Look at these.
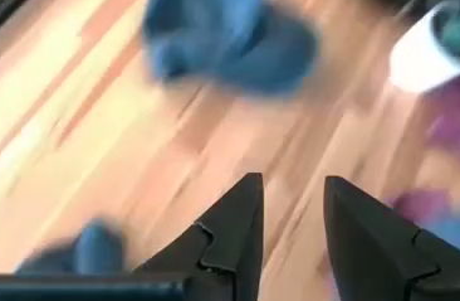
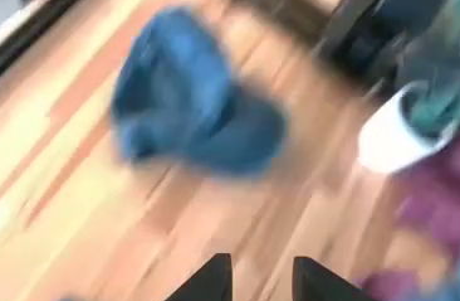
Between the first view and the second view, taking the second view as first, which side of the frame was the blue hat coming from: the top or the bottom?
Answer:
the bottom
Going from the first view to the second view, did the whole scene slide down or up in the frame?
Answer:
down
